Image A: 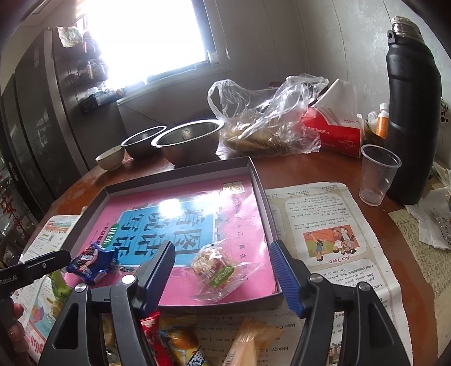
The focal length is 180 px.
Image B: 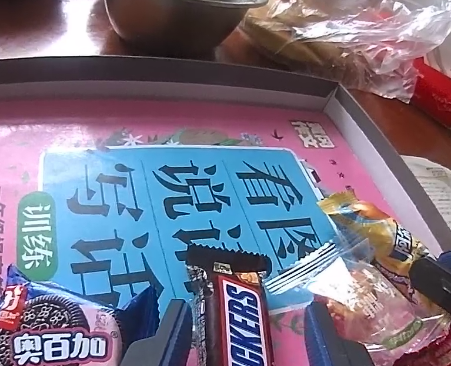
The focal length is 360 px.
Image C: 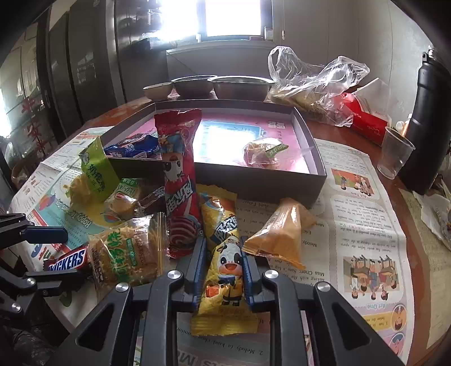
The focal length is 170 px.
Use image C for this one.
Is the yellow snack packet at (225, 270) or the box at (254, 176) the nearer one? the yellow snack packet
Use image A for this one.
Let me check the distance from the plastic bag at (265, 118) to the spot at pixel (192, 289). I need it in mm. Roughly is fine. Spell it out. two hundred fifty-eight millimetres
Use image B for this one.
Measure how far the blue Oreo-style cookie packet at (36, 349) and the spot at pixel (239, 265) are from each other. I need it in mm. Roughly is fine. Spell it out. ninety-three millimetres
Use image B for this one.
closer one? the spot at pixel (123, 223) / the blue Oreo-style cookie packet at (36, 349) the blue Oreo-style cookie packet at (36, 349)
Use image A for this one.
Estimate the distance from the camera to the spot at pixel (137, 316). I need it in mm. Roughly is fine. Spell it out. fifty-one millimetres
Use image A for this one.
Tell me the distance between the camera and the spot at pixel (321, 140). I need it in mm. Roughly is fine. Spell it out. three hundred forty-four millimetres
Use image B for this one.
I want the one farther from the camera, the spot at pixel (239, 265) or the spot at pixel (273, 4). the spot at pixel (273, 4)
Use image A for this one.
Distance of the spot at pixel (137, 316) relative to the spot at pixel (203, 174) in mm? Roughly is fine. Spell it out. two hundred sixty-one millimetres
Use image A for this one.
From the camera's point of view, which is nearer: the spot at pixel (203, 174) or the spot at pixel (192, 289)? the spot at pixel (192, 289)
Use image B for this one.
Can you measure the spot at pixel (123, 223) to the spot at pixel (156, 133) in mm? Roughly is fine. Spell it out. seventy-three millimetres
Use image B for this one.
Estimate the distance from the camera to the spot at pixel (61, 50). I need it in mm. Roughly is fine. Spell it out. two hundred eighty-eight millimetres
